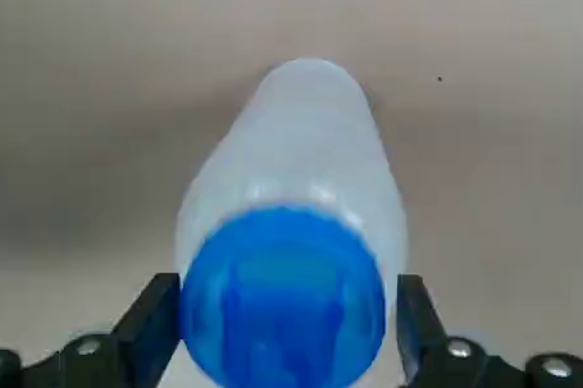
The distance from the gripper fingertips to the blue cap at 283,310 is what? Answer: around 38 millimeters
